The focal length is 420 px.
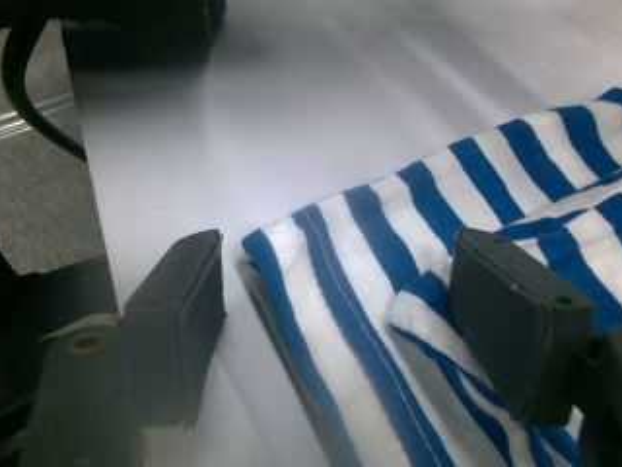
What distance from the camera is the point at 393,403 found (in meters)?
0.095

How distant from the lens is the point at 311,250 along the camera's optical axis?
0.113 metres

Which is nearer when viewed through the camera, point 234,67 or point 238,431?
point 238,431

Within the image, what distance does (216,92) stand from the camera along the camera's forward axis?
0.156 meters

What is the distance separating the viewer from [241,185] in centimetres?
13.4

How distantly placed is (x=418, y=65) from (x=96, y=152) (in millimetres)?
121

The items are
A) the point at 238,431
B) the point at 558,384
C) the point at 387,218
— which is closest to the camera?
the point at 558,384

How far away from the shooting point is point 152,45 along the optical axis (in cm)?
17.0

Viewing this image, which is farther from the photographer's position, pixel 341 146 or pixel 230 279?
pixel 341 146

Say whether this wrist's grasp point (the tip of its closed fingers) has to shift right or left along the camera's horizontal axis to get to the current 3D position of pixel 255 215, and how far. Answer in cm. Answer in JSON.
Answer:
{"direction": "left", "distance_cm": 2.2}

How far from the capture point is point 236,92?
156 millimetres

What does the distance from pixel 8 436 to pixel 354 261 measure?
171 millimetres

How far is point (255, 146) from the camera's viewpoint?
142 millimetres

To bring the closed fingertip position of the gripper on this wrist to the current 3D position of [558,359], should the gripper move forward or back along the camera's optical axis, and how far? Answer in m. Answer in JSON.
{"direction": "back", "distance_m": 0.048}

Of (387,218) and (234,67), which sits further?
(234,67)

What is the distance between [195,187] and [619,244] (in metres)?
0.120

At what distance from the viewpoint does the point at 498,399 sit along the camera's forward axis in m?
0.096

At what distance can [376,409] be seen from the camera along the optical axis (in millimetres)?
94

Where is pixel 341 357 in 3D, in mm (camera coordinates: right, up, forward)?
(7, -29, 99)

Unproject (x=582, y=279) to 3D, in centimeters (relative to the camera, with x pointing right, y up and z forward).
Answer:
(6.9, -1.2, 10.8)

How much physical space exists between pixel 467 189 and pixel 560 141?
3.8 centimetres

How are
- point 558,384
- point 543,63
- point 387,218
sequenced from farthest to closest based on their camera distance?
point 543,63 > point 387,218 > point 558,384

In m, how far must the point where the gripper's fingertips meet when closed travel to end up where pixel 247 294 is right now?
0.025

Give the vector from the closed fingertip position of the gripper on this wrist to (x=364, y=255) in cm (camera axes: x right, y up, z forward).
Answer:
(0.9, 0.0, 0.3)

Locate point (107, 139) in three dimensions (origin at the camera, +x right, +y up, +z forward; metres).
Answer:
(-0.071, 0.033, 0.146)

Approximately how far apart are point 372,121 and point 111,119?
0.093m

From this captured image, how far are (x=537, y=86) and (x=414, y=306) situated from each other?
10.1 centimetres
